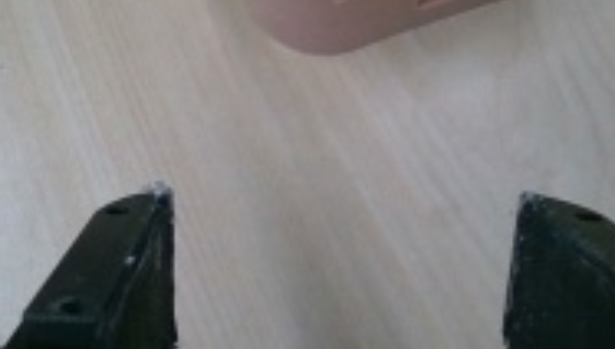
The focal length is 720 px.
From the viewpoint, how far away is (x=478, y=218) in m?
0.173

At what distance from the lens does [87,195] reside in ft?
0.575

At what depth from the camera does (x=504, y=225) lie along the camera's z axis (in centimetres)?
17.3

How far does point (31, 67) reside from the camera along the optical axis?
0.604 ft

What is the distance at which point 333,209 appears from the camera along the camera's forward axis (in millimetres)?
174

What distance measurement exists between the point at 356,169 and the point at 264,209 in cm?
2.5

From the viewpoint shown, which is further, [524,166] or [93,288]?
[524,166]

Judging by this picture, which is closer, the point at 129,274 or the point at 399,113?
the point at 129,274

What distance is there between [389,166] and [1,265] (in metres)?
0.098

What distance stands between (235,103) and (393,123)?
4.0cm

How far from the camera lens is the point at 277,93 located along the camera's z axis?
182 millimetres

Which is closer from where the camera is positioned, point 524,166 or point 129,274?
point 129,274

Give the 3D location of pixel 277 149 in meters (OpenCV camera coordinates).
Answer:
(-0.008, -0.006, 0.178)

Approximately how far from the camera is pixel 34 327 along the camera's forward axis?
6.7 cm

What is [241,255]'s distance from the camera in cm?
17.1

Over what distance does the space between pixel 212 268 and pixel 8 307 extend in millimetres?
50

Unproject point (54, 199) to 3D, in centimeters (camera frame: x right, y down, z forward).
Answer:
(-6.3, 0.6, 17.5)

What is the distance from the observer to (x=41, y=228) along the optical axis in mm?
173

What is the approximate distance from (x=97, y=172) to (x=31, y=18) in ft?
0.156

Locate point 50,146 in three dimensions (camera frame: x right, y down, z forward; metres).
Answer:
(-0.065, -0.007, 0.178)

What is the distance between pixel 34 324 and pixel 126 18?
0.440ft
